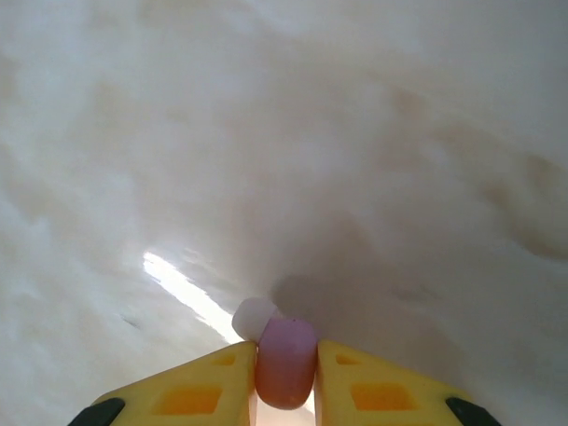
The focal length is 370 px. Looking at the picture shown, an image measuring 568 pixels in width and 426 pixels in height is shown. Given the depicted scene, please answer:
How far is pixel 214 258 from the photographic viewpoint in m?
0.107

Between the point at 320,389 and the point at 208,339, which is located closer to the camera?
the point at 320,389

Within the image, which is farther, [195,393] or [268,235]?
[268,235]

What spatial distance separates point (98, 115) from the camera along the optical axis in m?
0.113

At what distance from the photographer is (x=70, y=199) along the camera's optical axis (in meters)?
0.117

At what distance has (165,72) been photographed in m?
0.107

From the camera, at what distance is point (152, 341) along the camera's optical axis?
0.374 feet

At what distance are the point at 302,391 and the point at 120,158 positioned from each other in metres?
0.084

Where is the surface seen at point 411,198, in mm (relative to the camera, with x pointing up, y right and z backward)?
(4, 33, -95)

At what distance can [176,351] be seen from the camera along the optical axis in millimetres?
112

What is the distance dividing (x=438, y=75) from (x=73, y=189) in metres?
0.112

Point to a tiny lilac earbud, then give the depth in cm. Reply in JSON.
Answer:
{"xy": [286, 371], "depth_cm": 8.1}

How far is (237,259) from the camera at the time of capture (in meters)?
0.106

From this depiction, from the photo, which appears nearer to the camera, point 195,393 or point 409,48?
point 195,393

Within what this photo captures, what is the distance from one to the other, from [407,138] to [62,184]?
0.346 ft

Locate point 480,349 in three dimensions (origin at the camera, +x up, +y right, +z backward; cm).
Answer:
(-3.5, 5.1, -9.3)

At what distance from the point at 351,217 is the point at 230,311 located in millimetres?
45

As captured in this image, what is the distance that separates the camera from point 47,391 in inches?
4.89
